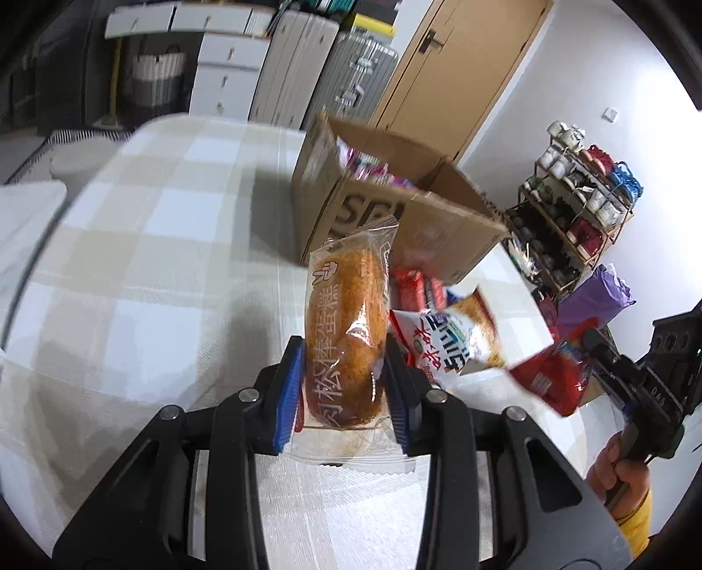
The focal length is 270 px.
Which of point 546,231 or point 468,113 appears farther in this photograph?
point 468,113

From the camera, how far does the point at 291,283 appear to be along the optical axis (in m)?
0.262

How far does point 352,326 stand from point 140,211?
0.947ft

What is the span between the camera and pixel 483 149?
8.408 ft

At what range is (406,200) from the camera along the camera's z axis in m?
0.230

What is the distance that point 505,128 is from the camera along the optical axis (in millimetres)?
2226

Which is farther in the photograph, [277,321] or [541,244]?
[541,244]

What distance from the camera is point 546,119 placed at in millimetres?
1715

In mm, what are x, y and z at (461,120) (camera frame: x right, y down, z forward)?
(1220, -1624, 2288)

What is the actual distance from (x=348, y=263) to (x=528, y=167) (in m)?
2.772

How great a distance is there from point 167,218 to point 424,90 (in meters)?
2.576

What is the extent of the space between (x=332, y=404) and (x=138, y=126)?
7.002ft

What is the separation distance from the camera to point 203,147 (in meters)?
0.366

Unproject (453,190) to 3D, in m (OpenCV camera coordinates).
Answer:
(0.168, -0.134, 0.381)

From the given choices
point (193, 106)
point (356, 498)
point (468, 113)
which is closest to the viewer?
point (356, 498)

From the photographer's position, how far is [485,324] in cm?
21.3

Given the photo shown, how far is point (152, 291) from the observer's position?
19.4 centimetres

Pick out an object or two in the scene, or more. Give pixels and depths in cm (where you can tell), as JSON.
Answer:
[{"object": "open cardboard box", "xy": [436, 232], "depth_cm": 26.7}, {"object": "white-and-orange snack bag", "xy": [452, 337], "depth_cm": 19.4}, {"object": "orange cake-roll packet", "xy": [346, 324], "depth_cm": 11.5}, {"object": "red packet", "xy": [417, 289], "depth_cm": 28.5}, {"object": "beige checked cloth", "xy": [153, 262], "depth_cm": 21.1}, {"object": "shoe rack", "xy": [578, 202]}]
